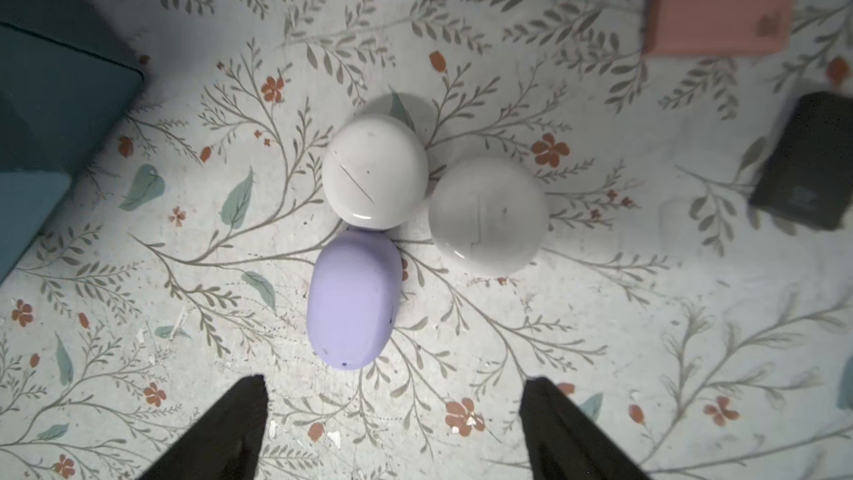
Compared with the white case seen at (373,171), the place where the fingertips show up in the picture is lower.
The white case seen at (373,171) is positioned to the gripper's left.
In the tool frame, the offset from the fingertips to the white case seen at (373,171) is 11 millimetres to the left, 34 millimetres up and 73 millimetres forward.
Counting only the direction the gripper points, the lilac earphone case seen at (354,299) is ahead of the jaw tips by 49 millimetres.
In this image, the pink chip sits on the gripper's right.
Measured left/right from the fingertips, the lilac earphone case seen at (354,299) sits 19 millimetres to the left.
